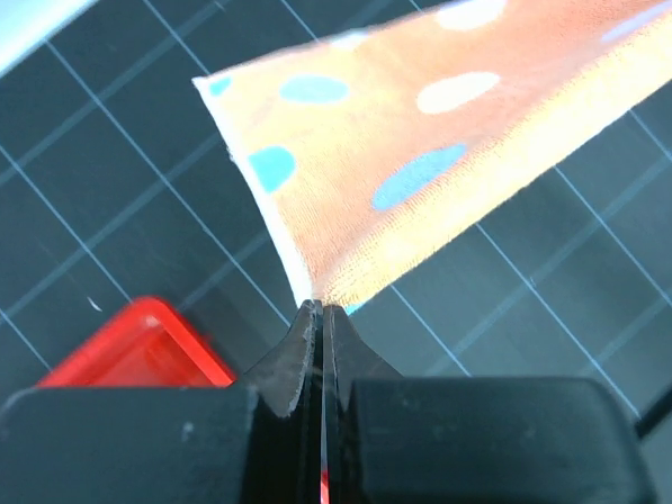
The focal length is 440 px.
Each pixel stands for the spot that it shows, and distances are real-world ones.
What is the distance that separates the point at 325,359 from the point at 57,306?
0.441 m

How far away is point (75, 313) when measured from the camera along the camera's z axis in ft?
1.435

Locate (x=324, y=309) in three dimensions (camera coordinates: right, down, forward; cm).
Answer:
(-0.3, 1.7, 13.3)

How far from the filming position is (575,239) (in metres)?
0.463

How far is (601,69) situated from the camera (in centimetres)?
15.9

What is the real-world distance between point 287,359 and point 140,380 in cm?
39.9

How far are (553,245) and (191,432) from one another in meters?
0.492

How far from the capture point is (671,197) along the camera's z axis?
18.50 inches

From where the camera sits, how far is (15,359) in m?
0.433

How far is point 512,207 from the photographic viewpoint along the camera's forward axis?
1.511ft

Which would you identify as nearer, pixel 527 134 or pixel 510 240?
pixel 527 134

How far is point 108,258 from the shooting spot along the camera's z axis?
44.1 centimetres

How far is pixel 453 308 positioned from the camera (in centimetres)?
45.4

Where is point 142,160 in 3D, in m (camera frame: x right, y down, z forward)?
(-0.197, -0.093, 0.448)

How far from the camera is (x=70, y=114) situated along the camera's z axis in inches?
17.60

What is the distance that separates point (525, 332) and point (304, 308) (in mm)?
388

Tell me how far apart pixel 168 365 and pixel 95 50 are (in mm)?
331

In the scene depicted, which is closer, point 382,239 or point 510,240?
point 382,239

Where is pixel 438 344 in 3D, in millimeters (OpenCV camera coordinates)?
(105, 95, 451)

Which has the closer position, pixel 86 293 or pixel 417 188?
pixel 417 188

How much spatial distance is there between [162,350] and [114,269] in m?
0.096
